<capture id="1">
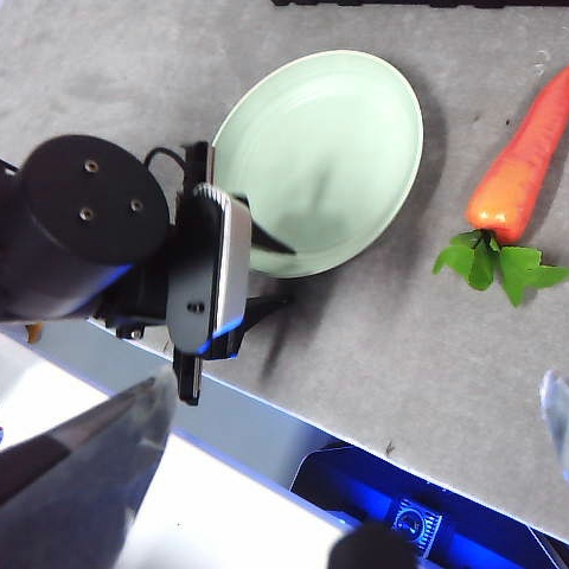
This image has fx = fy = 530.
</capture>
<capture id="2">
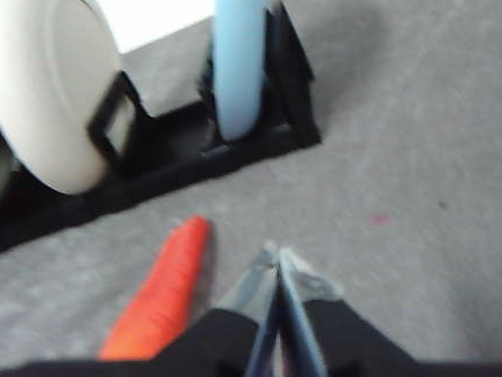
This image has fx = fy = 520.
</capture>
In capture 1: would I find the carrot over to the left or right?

right

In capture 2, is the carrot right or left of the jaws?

left

